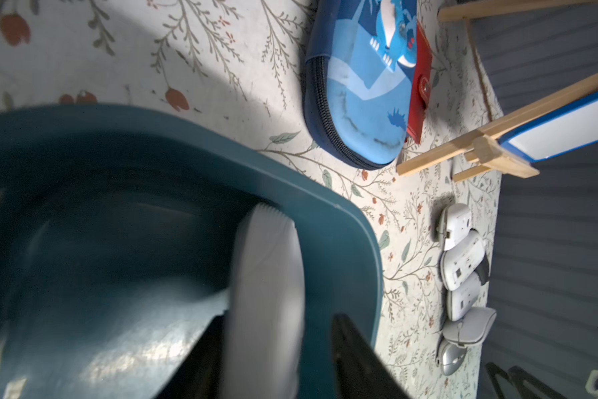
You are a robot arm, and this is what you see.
* **gripper move toward the blue dinosaur pencil case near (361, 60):** Right 5.7 cm / up 9.7 cm / forward 11.2 cm
